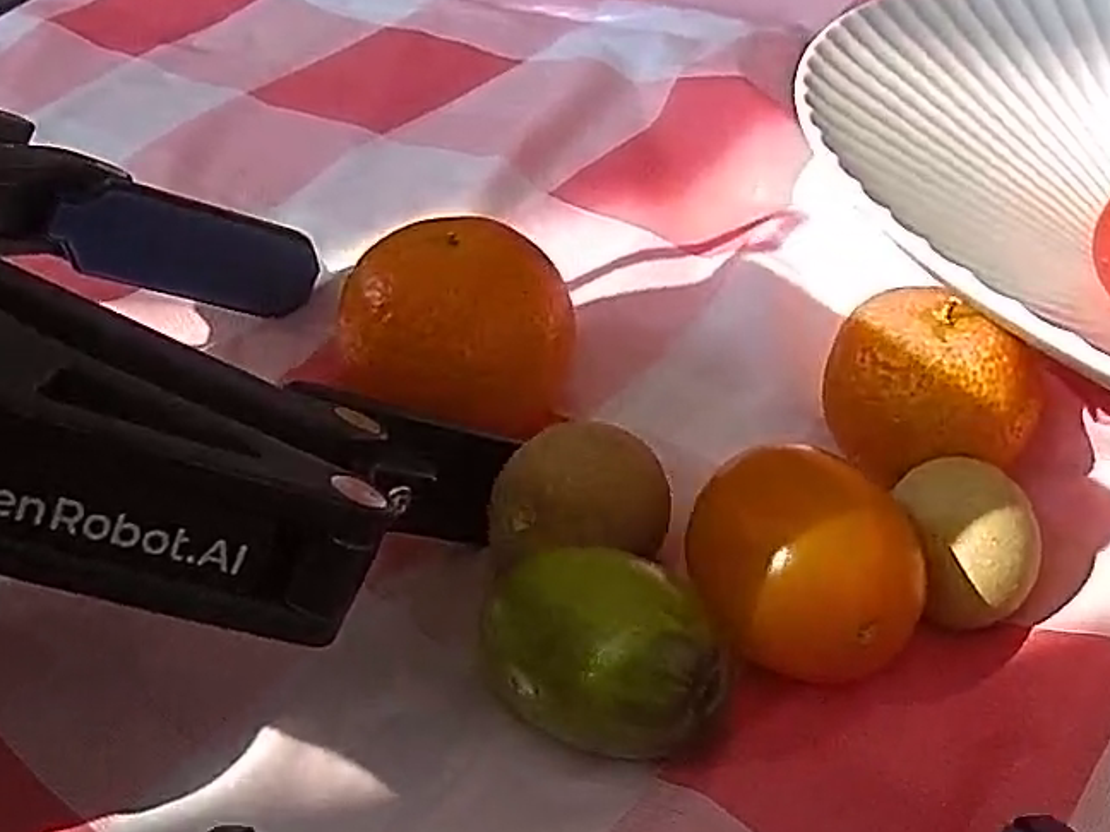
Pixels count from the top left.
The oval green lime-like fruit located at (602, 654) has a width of 3 centimetres.
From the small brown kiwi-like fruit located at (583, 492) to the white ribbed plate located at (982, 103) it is 15 centimetres.
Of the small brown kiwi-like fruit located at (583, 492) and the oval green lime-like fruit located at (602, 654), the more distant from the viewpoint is the small brown kiwi-like fruit.
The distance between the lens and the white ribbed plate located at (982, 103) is 27 centimetres.
